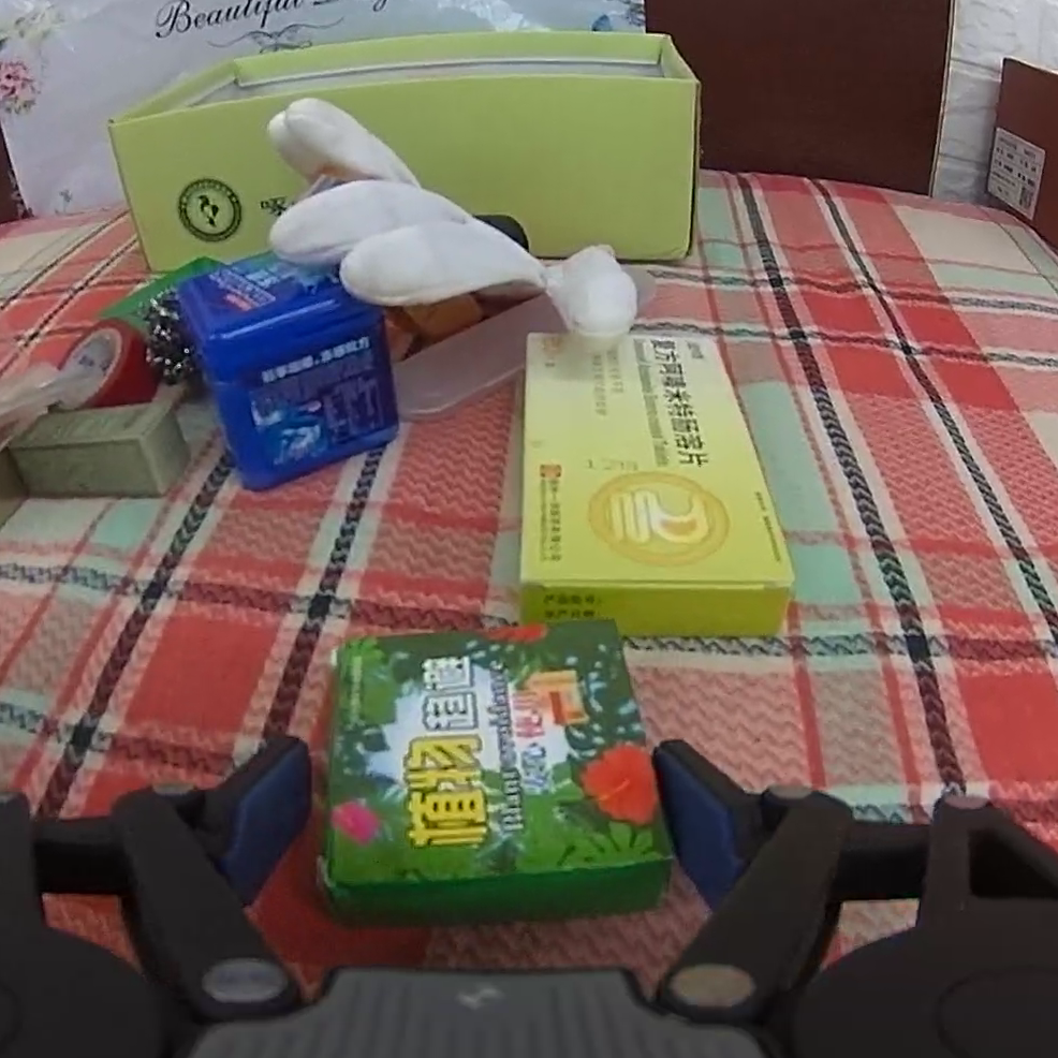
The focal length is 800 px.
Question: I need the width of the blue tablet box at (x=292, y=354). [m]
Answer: About 0.054 metres.

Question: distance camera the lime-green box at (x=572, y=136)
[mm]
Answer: About 307 millimetres.

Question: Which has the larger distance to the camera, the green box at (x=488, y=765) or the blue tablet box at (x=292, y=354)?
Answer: The blue tablet box.

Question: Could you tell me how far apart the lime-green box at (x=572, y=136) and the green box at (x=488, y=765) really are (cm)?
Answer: About 27.6 centimetres.

